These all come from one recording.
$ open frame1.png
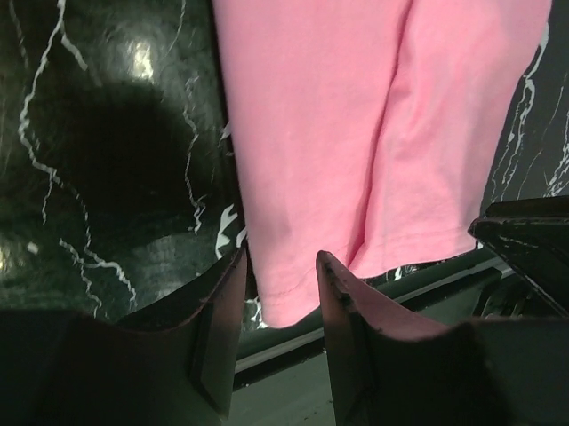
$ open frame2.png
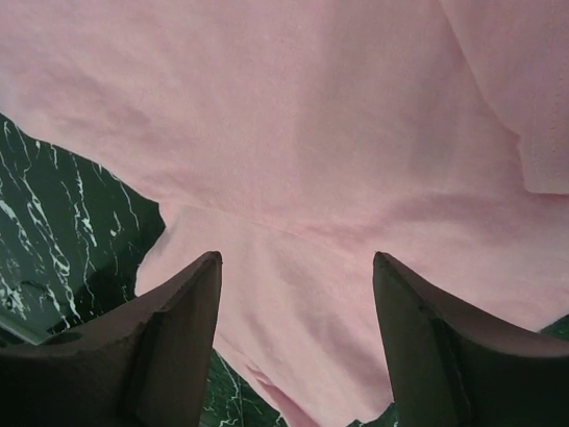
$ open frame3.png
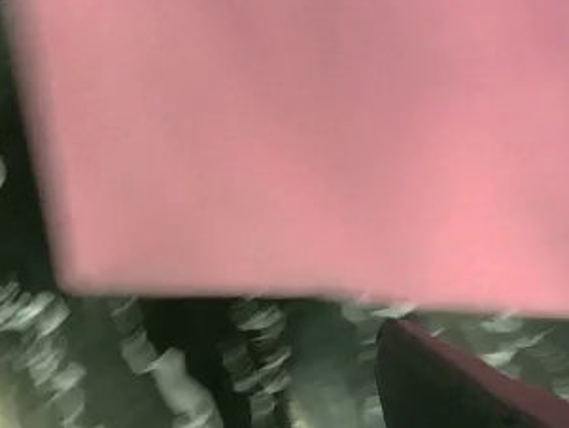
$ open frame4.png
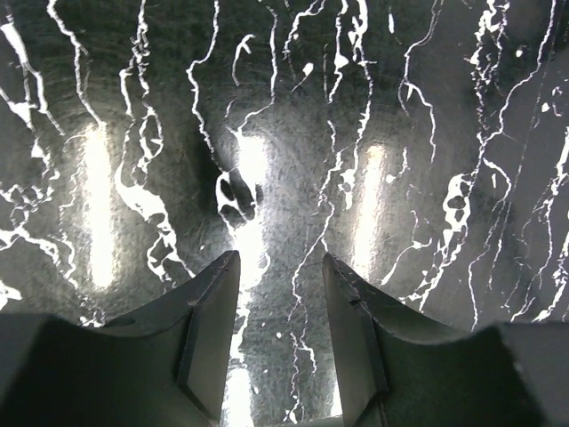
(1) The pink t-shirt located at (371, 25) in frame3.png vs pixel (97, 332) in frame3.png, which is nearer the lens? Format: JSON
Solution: {"answer": "pink t-shirt located at (371, 25) in frame3.png"}
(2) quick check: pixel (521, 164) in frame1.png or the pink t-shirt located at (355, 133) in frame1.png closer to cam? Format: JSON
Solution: {"answer": "pink t-shirt located at (355, 133) in frame1.png"}
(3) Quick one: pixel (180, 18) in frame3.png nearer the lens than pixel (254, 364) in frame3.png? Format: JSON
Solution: {"answer": true}
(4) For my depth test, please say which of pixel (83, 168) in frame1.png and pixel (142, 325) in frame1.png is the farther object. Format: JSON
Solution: {"answer": "pixel (83, 168) in frame1.png"}
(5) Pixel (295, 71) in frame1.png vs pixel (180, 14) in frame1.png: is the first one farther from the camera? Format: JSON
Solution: {"answer": true}
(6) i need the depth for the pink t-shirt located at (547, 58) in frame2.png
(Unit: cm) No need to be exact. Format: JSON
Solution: {"answer_cm": 13}
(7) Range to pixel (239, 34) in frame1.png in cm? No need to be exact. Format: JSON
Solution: {"answer_cm": 13}
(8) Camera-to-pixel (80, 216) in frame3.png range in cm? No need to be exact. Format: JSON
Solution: {"answer_cm": 27}
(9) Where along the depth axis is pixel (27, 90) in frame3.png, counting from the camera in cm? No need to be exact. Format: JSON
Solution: {"answer_cm": 32}
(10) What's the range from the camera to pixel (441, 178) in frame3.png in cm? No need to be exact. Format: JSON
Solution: {"answer_cm": 25}
